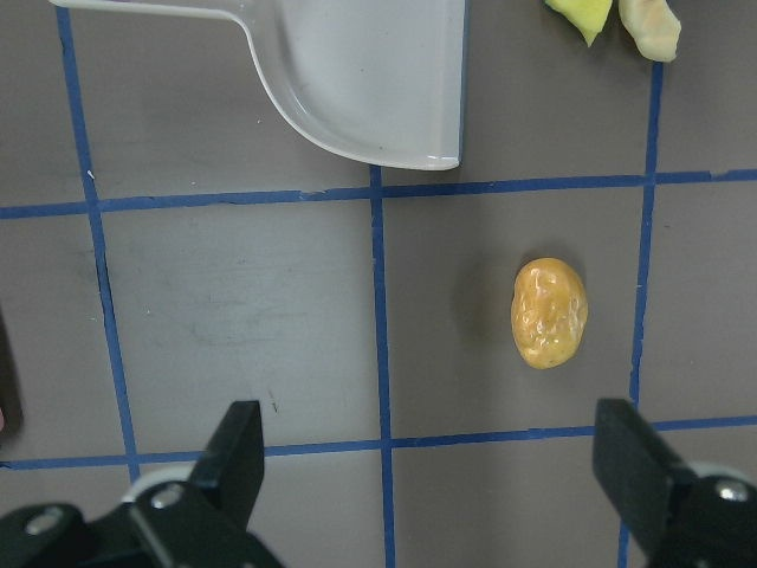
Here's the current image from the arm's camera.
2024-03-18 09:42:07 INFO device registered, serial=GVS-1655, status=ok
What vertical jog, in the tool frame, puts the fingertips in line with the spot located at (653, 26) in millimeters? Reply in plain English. Go 178 mm up.
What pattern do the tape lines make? A grid of boxes
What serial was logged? GVS-1655
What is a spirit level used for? It shows whether a surface is perfectly horizontal or vertical.
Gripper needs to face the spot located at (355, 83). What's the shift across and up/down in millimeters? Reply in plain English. Correction is 46 mm to the left and 136 mm up.
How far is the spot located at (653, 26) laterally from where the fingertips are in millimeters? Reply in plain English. Roughly 190 mm to the right.
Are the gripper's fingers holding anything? No, nothing.
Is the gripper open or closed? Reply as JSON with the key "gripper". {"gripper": "open"}
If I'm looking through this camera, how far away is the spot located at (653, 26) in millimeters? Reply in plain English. Approximately 434 mm.
